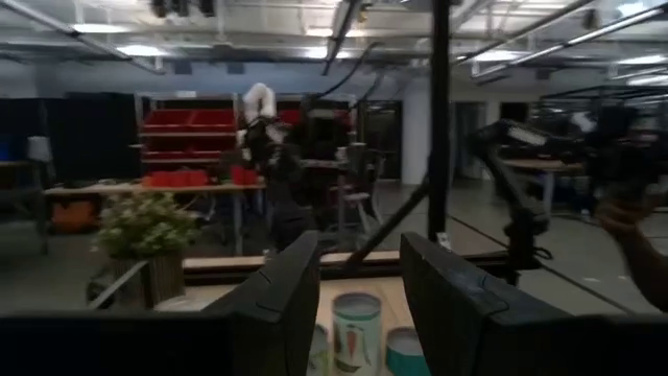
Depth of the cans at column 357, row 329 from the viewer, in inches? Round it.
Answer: 16 in
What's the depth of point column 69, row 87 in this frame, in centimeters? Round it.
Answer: 460 cm
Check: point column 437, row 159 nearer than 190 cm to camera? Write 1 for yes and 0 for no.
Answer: 1
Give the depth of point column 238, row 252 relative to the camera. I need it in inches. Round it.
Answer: 127 in
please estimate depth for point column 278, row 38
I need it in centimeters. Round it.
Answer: 458 cm
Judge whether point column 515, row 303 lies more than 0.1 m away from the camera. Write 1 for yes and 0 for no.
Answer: 0
